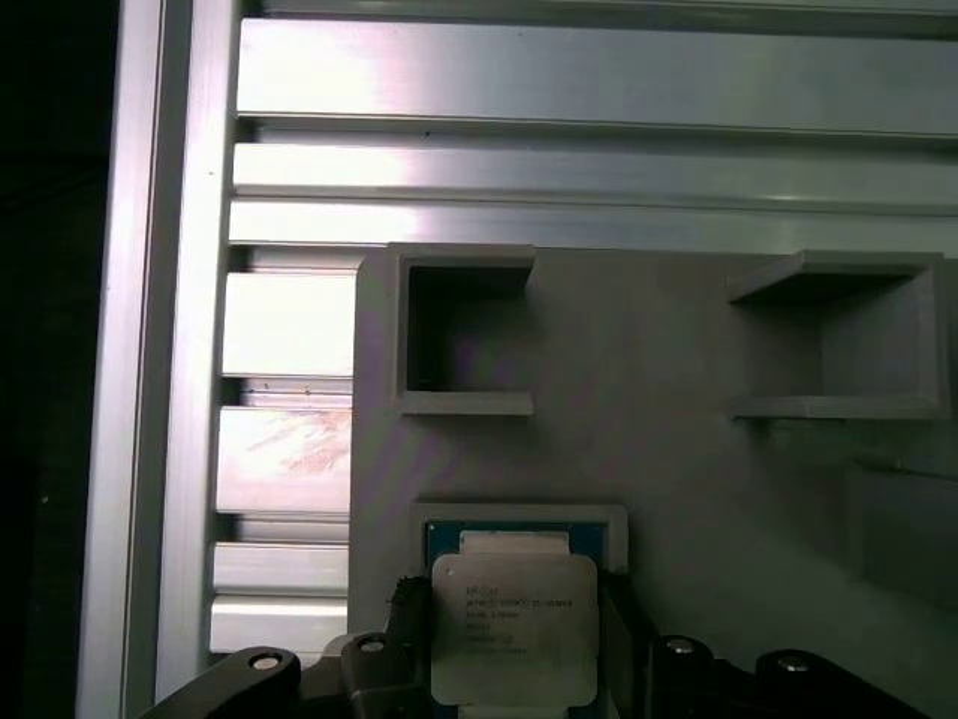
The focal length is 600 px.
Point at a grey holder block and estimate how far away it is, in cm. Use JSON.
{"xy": [870, 307], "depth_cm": 14.9}
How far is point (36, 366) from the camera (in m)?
1.00
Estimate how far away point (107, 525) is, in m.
0.17
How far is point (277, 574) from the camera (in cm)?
17.3
